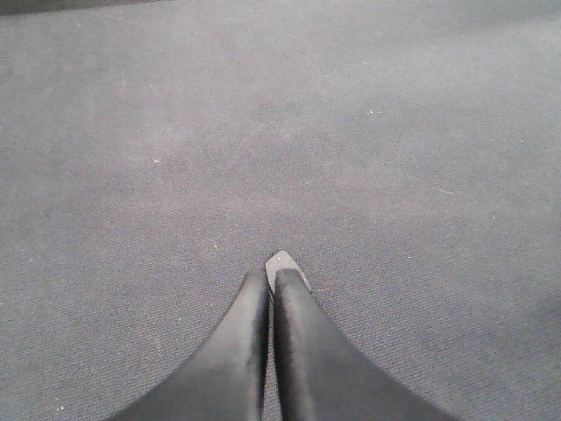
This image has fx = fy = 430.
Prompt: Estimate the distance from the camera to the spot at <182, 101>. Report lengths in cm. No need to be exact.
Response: 56

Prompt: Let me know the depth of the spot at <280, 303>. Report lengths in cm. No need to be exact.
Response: 10

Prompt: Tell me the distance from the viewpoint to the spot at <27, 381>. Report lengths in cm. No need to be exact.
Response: 32

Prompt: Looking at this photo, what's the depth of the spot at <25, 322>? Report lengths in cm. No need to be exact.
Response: 35

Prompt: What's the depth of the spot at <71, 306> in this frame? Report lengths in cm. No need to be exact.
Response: 36

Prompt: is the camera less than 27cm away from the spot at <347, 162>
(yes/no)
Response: No.

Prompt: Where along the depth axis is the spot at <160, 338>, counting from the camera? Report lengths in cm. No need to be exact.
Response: 34

